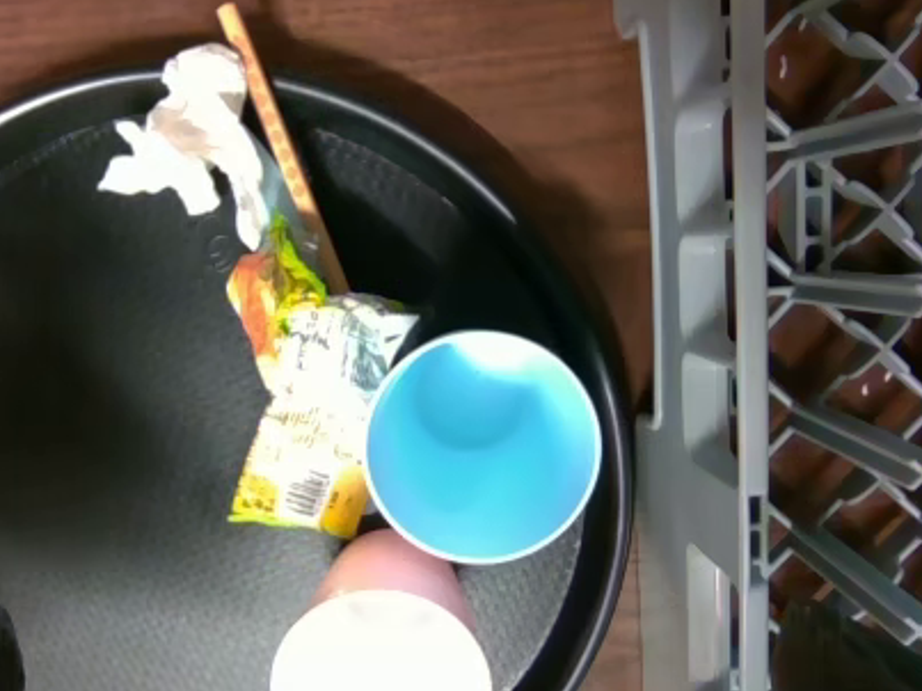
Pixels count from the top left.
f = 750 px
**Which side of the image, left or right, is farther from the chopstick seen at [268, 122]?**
right

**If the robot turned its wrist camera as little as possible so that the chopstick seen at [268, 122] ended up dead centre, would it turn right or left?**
left

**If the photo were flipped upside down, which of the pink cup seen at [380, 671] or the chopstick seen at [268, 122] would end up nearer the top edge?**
the pink cup

